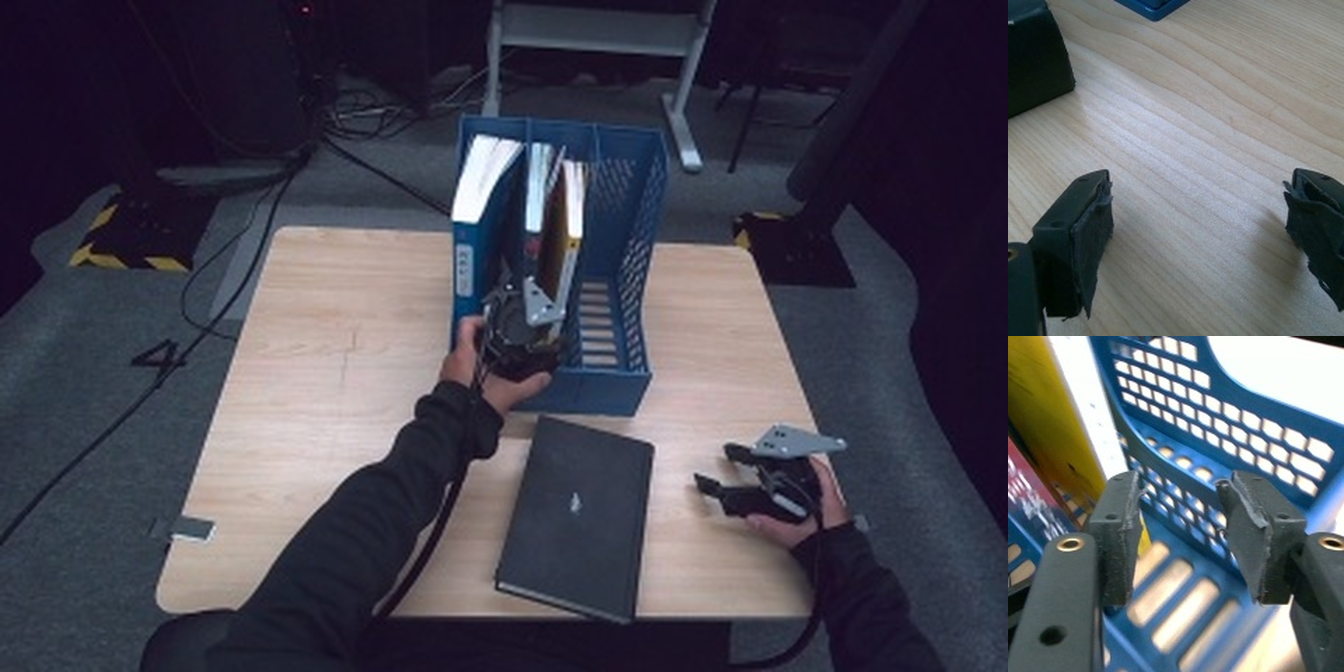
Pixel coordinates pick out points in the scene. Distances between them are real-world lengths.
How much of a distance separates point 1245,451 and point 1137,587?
13.9cm

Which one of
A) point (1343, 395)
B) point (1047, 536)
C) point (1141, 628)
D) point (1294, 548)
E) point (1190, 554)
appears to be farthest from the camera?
point (1343, 395)

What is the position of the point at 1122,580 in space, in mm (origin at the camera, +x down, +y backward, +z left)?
(21, -82, 15)

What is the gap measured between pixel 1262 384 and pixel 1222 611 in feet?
0.893

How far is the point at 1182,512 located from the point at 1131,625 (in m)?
0.084

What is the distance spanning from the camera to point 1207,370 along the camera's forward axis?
219 mm

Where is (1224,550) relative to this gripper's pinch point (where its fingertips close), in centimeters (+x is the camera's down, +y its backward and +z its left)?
(2.4, -9.3, -2.7)

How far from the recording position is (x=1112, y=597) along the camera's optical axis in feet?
0.275

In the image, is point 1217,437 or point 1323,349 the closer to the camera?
point 1217,437

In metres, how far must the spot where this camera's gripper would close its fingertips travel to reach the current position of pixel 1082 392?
0.070

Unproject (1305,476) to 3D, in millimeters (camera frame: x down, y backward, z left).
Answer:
(-19, -220, -92)

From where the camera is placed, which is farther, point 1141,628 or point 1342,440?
point 1141,628

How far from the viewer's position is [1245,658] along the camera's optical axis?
187mm

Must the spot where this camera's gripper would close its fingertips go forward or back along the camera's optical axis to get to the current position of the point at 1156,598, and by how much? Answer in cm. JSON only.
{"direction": "forward", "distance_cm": 10.3}

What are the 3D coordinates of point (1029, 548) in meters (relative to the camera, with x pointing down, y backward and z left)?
(0.037, -0.249, 0.123)

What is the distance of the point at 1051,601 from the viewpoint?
0.055 m

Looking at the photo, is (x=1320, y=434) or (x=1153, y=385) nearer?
(x=1320, y=434)

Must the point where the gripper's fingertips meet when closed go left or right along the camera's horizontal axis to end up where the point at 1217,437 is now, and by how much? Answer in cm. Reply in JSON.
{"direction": "right", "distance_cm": 3.0}

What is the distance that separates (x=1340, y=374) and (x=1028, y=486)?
1.236 ft

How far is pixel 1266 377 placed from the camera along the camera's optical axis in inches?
14.49

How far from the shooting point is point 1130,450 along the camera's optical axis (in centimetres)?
20.0

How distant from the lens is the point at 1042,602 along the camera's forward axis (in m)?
0.055

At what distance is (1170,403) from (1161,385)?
2.0 cm

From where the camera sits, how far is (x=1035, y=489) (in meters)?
0.106

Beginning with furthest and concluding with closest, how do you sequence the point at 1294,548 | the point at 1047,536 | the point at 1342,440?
the point at 1342,440, the point at 1047,536, the point at 1294,548

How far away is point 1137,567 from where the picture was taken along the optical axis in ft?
0.762

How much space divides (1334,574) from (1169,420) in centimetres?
25.8
